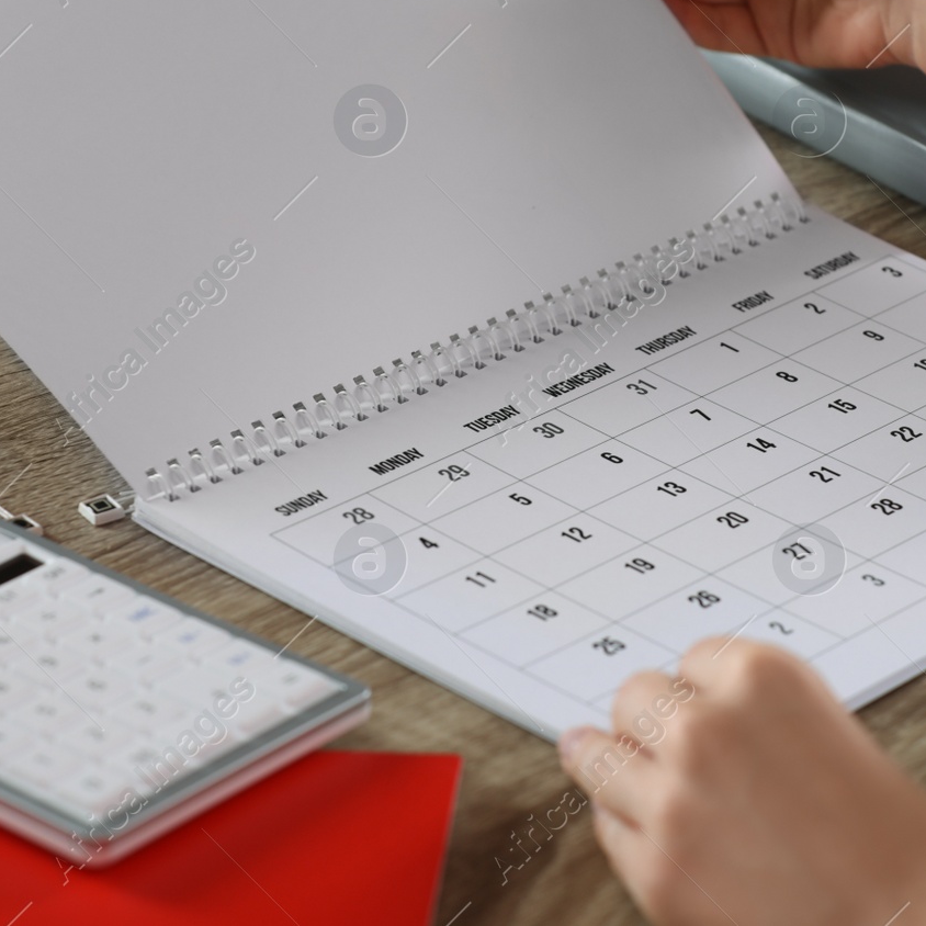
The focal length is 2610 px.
distance camera to the spiral wire binding at (472, 347) = 77.4 cm
